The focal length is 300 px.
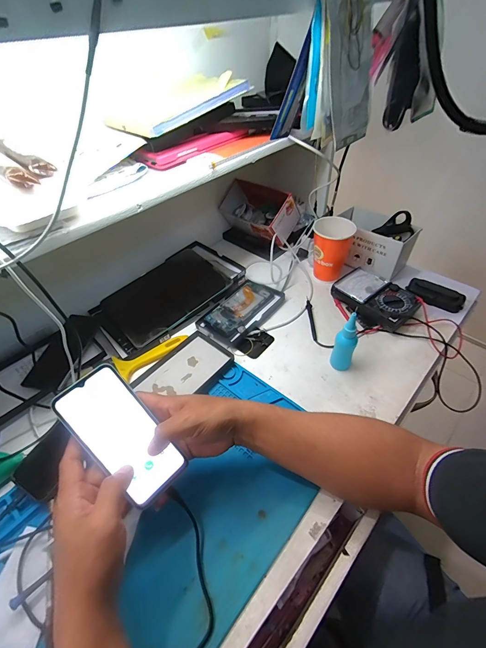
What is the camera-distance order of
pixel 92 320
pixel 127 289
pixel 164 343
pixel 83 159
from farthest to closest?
pixel 127 289
pixel 92 320
pixel 164 343
pixel 83 159

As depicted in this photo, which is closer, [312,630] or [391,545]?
[312,630]

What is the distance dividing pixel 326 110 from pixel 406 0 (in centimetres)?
22.7

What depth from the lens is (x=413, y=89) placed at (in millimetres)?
487

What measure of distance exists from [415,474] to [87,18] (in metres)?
0.51

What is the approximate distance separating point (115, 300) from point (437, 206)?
1040 millimetres

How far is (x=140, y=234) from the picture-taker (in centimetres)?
71.1

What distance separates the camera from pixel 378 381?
0.52 m

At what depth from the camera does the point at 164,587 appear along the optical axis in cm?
34.9

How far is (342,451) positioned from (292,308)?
345 millimetres

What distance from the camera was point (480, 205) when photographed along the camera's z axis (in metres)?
0.91

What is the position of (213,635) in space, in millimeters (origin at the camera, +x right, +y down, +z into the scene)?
(-31, 327, 318)

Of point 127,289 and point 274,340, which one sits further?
point 127,289

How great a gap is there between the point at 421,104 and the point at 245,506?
0.69 m

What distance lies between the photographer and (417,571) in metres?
0.46

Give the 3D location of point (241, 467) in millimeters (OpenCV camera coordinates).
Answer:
(-2, 204, 434)

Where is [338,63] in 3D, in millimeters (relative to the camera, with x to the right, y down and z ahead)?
(120, -329, 383)

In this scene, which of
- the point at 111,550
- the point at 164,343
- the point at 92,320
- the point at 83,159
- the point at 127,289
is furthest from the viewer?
the point at 127,289

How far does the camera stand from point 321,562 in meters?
0.43

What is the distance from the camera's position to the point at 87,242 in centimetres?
65.0

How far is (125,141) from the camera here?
0.47 meters

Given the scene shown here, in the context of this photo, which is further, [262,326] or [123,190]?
[262,326]

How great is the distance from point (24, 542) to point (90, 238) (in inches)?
21.08
